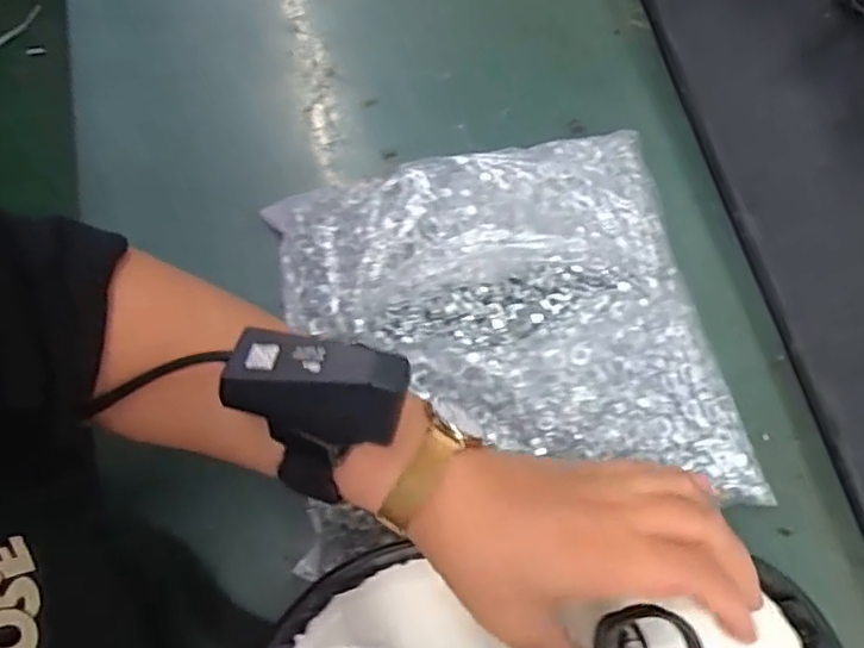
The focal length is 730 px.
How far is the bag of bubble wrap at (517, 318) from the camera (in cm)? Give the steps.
Opposite edges: (263, 211), (775, 504)
Physical size ≈ 35.7 cm
Size in pixels = sqrt((775 - 263)^2 + (504 - 211)^2) = 590 px
Depth = focal length * physical size / size in pixels = 730 * 35.7 / 590 = 44.2 cm
